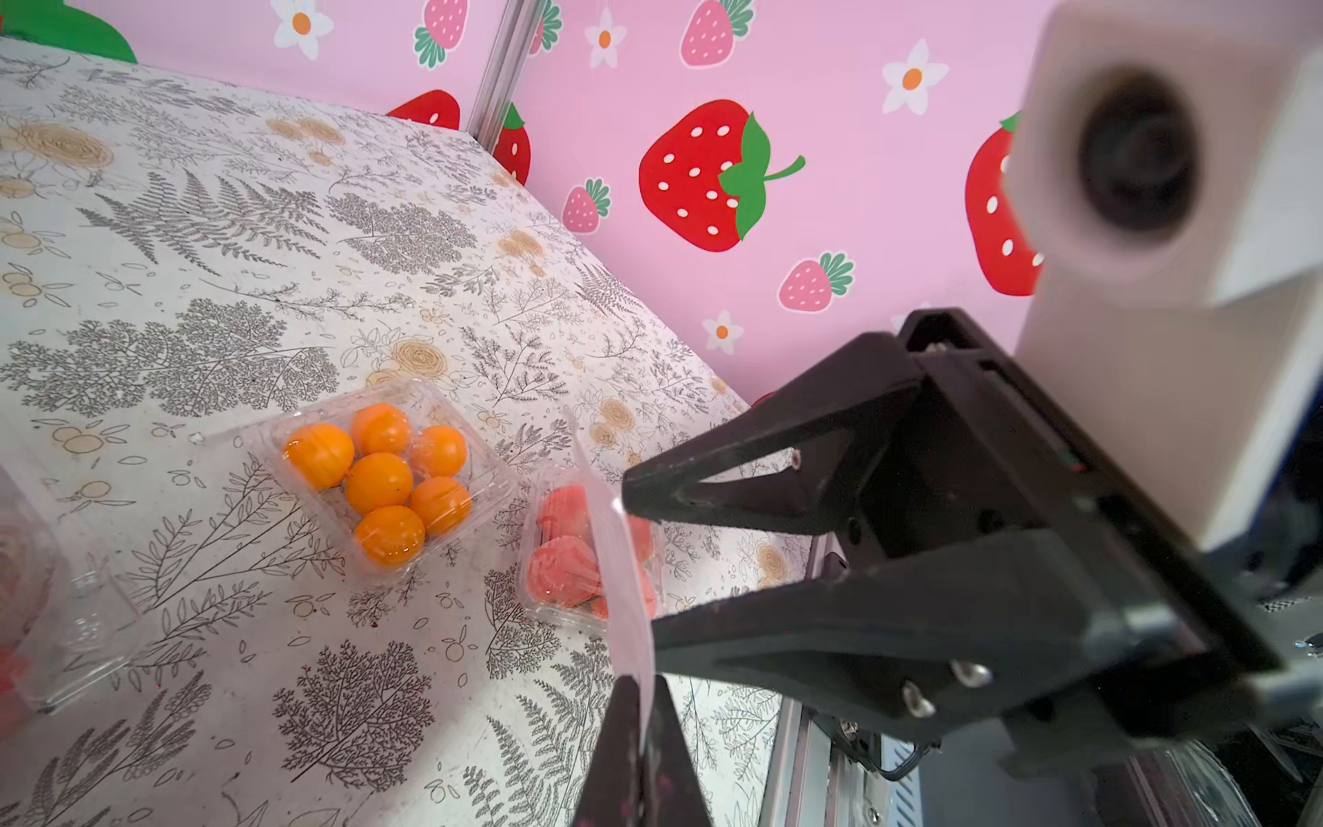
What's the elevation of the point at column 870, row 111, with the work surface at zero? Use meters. 0.324 metres
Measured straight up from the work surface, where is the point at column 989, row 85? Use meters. 0.398 metres
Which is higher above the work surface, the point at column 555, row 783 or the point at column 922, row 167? the point at column 922, row 167
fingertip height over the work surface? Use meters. 0.169 metres
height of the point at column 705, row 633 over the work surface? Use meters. 0.182 metres
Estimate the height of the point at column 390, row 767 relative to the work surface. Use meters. 0.000 metres
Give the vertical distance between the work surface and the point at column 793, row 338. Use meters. 0.090 metres
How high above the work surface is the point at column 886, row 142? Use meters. 0.312 metres
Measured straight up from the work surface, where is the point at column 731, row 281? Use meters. 0.088 metres
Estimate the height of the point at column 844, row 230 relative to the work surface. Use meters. 0.224 metres
